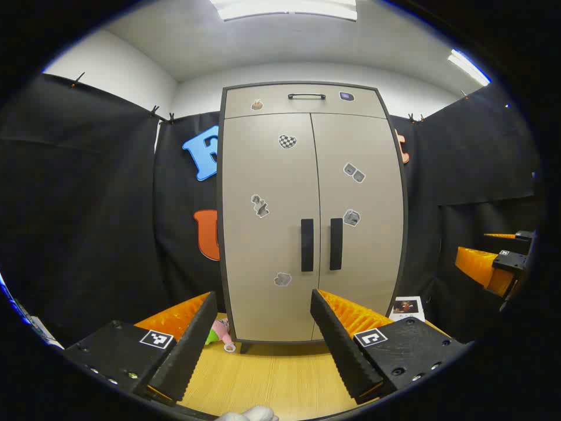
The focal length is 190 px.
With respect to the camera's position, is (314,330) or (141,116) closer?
(314,330)

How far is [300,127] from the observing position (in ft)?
1.67

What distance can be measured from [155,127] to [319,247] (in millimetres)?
1178

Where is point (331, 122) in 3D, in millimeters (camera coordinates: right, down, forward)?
(163, -307, 506)

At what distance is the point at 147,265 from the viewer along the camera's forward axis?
78.9cm

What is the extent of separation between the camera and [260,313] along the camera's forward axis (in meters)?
0.50

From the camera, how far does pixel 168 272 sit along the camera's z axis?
3.026 feet

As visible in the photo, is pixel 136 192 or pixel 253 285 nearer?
pixel 253 285

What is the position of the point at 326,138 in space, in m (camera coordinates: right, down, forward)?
(0.138, -0.238, 0.503)

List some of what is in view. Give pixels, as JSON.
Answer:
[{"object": "small toy", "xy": [218, 333]}]

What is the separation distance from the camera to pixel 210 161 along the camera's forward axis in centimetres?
96.1

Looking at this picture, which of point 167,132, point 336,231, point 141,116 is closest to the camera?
point 336,231

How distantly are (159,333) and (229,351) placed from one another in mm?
710

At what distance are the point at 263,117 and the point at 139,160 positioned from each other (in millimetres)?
763

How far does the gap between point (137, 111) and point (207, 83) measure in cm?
87.7

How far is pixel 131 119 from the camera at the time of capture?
2.169ft

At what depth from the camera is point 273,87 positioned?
513mm

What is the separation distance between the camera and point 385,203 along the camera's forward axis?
0.50m
